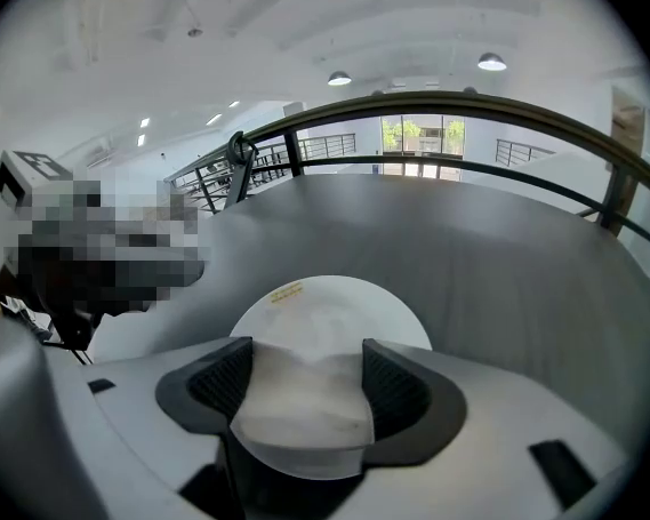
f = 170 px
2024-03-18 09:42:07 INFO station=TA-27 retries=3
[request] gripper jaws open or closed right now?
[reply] The gripper is open, with a clear gap between its two jaws.
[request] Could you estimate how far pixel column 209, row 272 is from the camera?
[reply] 0.235 meters
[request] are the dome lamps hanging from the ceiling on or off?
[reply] The hanging dome lamps are on.
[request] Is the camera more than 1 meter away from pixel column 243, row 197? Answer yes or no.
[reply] No
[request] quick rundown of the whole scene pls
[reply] A gripper with dark jaws is over a white round item on a grey surface. Behind it is a dark curved railing, with a bright white interior and windows beyond. Part of the left side is pixelated.
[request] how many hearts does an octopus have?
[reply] Three hearts
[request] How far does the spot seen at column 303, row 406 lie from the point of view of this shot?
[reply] 0.068 meters
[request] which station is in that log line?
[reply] The station is TA-27.
